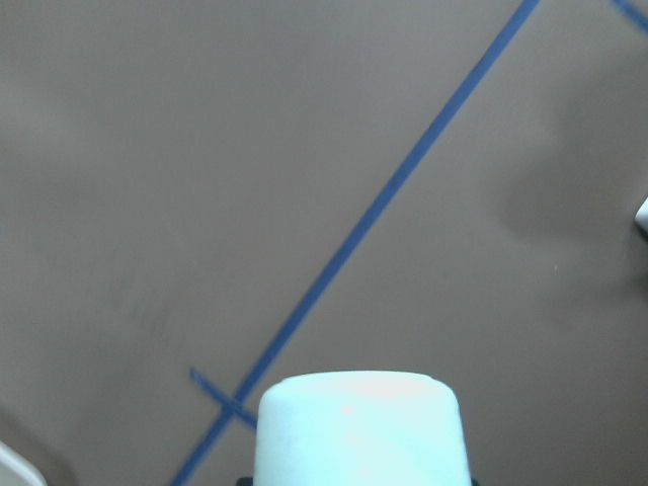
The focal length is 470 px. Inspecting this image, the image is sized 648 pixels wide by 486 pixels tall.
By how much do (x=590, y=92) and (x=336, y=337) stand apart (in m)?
0.257

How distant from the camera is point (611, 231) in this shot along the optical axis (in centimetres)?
34.9

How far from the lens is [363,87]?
1.092 ft

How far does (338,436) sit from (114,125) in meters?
0.289

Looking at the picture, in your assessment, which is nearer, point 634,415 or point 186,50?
point 186,50

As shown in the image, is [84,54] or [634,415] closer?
[84,54]

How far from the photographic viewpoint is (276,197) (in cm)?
33.4

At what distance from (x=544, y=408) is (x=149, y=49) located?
1.265ft

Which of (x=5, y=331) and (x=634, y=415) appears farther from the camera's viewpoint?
(x=634, y=415)

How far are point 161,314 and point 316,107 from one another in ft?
0.600

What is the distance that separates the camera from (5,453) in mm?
326

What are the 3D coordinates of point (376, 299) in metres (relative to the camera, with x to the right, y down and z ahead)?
(0.038, 0.039, 0.343)

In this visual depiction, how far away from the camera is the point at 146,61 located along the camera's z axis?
323 millimetres

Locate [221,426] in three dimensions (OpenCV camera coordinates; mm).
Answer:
(-75, 131, 341)

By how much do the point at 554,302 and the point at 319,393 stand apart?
28.7 cm

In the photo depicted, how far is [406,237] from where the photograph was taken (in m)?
0.341

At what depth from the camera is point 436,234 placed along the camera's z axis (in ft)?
1.123

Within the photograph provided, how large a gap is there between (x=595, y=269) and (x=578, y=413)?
110 mm

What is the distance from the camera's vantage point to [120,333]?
1.095 feet

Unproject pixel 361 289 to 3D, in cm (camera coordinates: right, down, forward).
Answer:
(2.7, 3.1, 34.2)

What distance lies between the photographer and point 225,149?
330 millimetres
